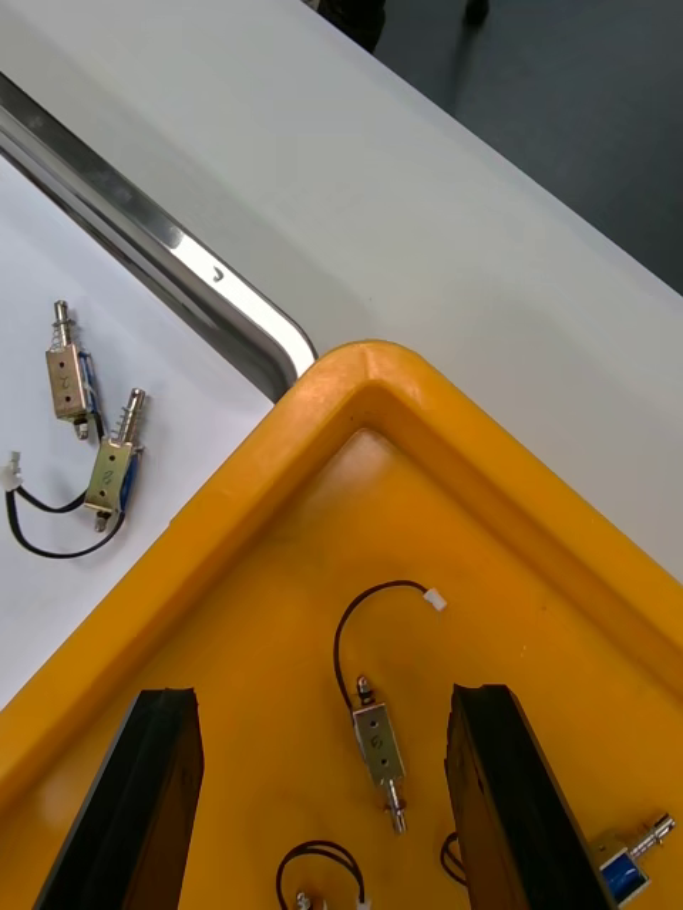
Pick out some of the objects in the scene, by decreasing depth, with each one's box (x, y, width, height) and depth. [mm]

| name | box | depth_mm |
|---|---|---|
| orange plastic tray | [0, 343, 683, 567] | 247 |
| small metal solenoid | [46, 300, 52, 139] | 244 |
| small metal solenoid | [84, 388, 61, 144] | 237 |
| silver metal tray | [0, 74, 316, 327] | 231 |
| small metal solenoid | [296, 892, 31, 18] | 225 |
| small metal solenoid | [353, 675, 54, 160] | 223 |
| small metal solenoid | [593, 813, 83, 94] | 216 |

